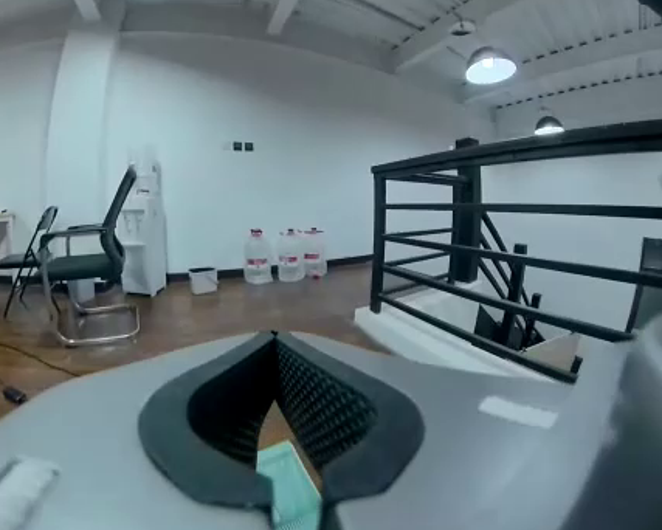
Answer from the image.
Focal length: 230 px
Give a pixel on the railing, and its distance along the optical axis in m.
(464,236), 1.449 meters
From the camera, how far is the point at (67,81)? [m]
0.638 meters.
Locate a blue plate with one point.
Not in the image.
